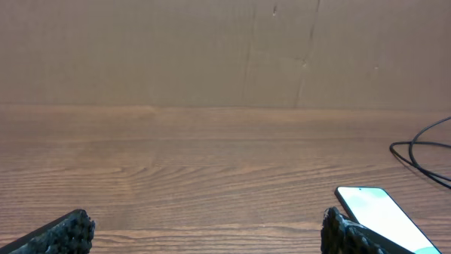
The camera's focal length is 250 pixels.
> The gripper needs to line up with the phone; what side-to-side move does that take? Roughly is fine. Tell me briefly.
Probably 0.22 m to the right.
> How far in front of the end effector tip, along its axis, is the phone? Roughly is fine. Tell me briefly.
Looks like 0.19 m.
